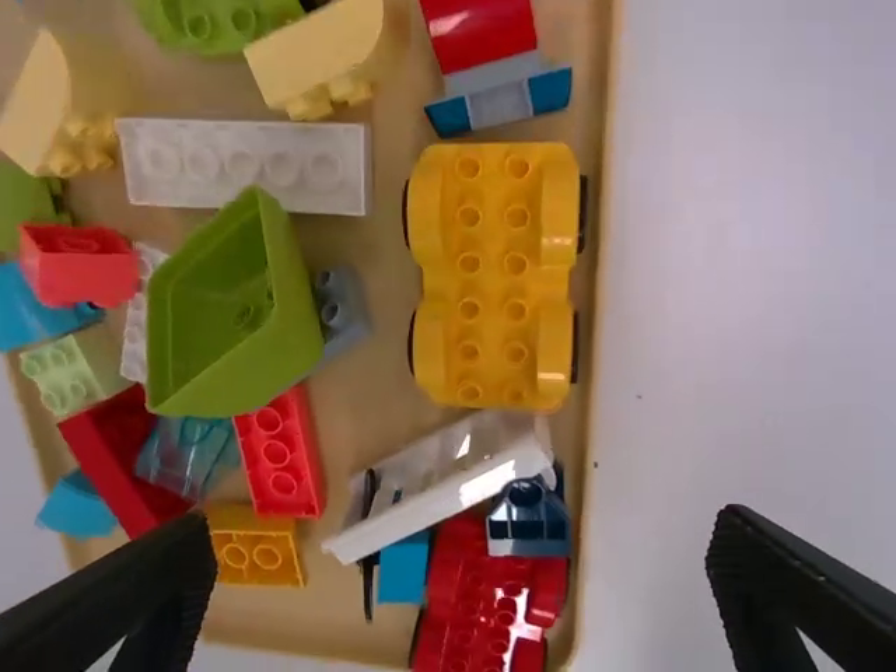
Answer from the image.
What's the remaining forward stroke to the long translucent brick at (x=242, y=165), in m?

Something like 0.139 metres.

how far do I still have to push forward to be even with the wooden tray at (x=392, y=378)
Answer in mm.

133 millimetres.

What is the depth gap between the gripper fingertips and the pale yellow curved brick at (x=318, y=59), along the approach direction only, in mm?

120 millimetres or so.

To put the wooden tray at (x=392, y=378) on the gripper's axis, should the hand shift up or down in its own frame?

Go down.

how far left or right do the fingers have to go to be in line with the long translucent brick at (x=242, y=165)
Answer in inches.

Approximately 3.2 inches left.

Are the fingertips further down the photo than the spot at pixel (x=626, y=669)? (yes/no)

No.

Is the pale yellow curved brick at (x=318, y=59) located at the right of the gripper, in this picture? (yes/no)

No

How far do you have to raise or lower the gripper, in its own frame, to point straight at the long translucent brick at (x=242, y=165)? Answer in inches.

Shift 1.7 inches up.

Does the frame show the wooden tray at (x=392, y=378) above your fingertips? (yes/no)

Yes.

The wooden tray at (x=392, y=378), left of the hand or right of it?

Left!

